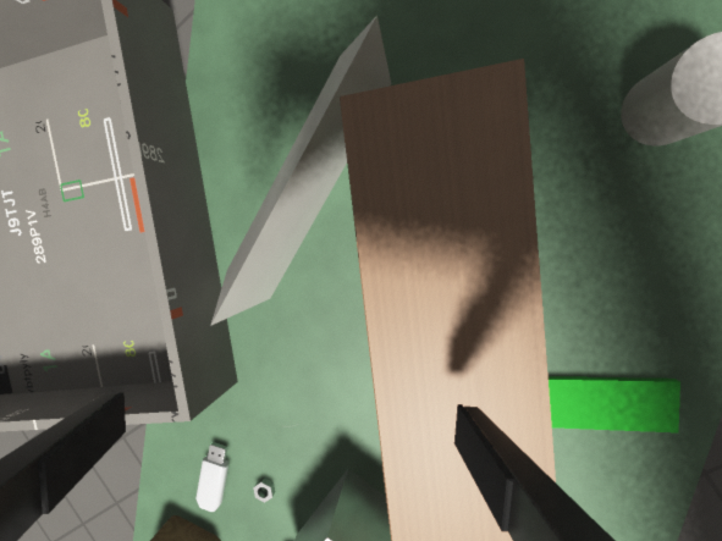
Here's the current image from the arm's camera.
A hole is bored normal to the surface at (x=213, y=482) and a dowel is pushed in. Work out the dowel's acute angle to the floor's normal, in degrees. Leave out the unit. 2
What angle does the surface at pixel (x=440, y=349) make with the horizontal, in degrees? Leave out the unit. 0
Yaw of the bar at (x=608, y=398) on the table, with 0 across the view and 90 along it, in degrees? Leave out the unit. 3
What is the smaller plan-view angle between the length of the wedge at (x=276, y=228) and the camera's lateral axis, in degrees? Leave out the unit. 59
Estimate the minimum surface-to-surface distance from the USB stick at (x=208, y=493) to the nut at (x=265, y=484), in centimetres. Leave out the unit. 2.2
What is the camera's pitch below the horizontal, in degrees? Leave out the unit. 81
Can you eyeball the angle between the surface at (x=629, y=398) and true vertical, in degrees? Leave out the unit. 90
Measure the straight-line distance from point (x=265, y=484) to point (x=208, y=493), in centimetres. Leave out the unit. 4.4
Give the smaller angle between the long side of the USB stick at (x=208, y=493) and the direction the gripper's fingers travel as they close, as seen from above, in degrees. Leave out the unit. 80
